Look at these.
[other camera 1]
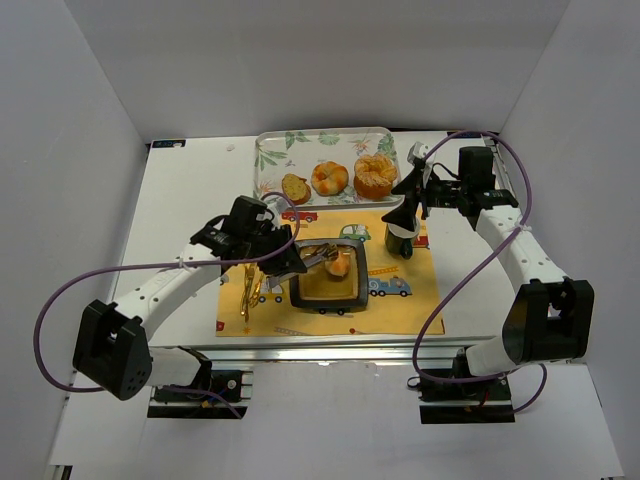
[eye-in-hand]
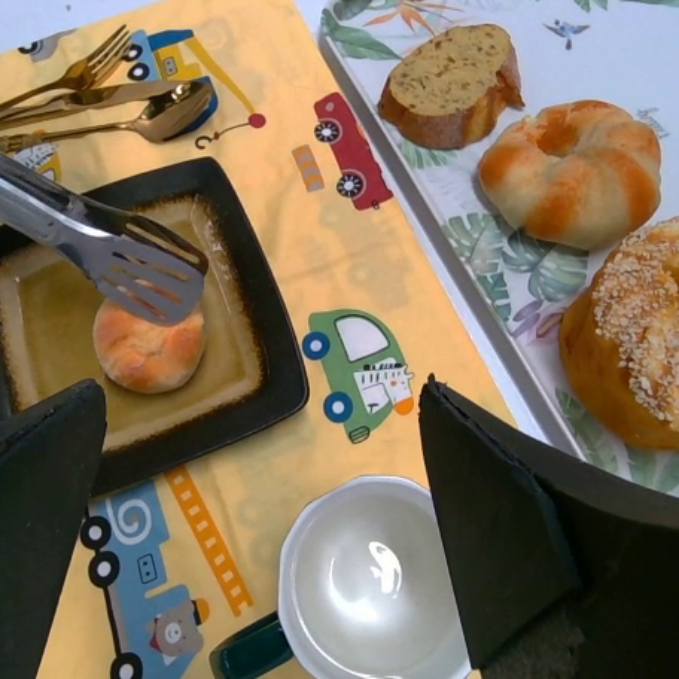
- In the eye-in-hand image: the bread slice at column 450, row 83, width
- 10.5 cm
